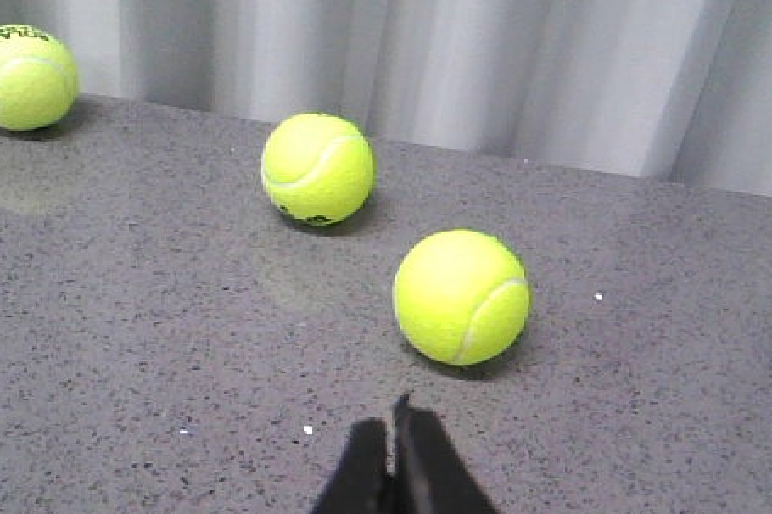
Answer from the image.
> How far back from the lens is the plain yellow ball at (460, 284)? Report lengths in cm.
38.7
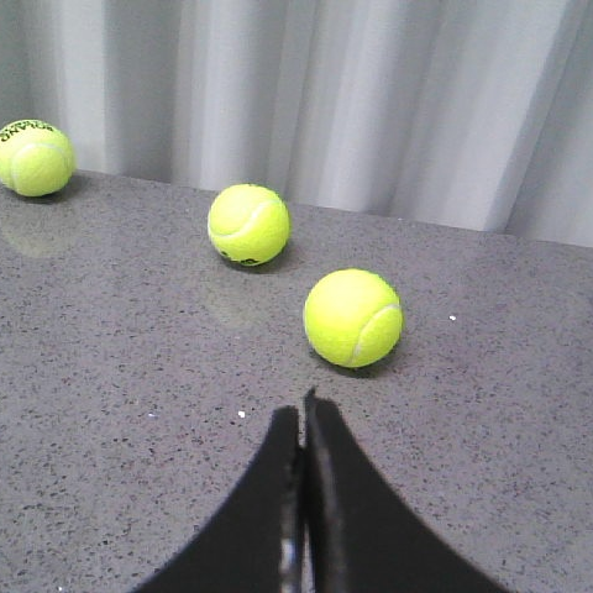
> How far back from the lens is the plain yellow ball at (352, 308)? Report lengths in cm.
38.8
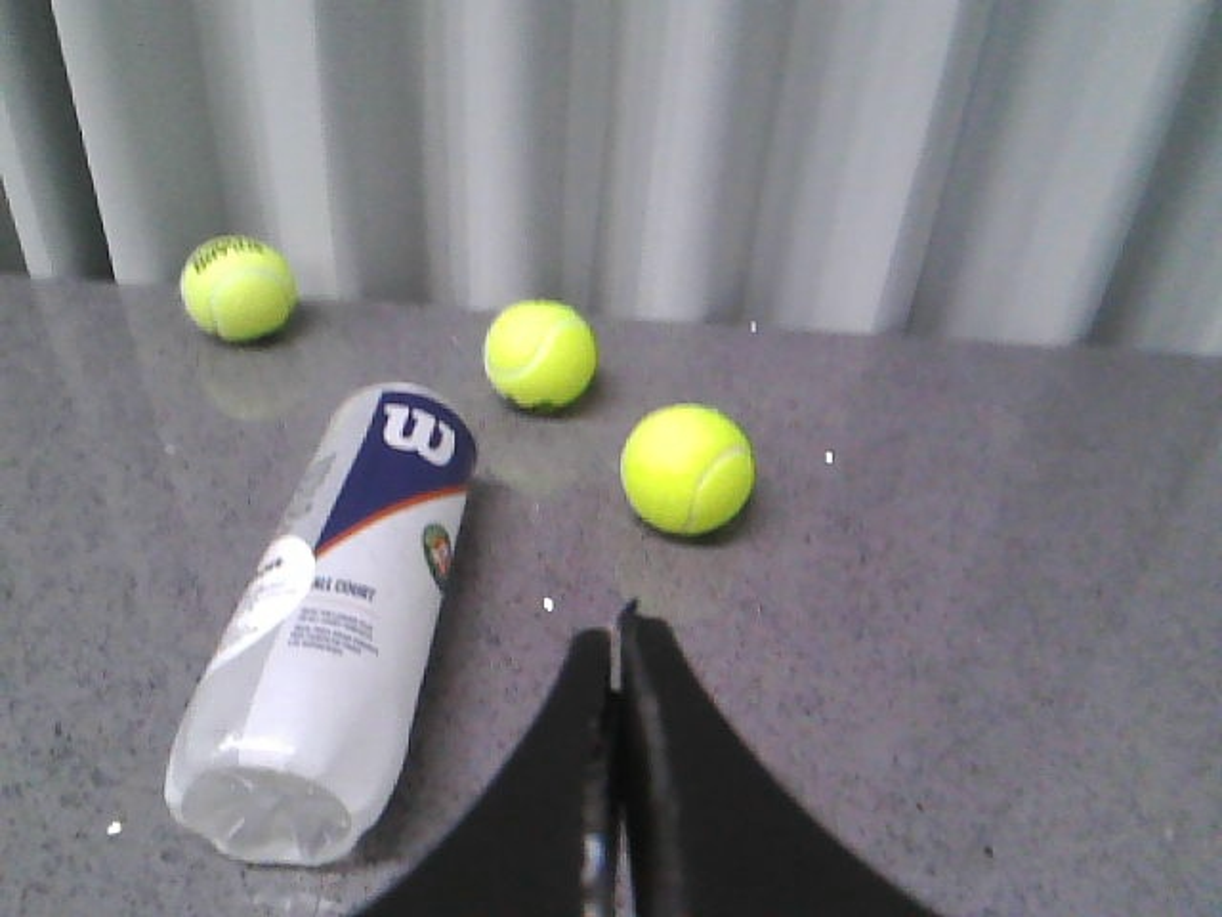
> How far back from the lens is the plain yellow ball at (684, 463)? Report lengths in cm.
45.3
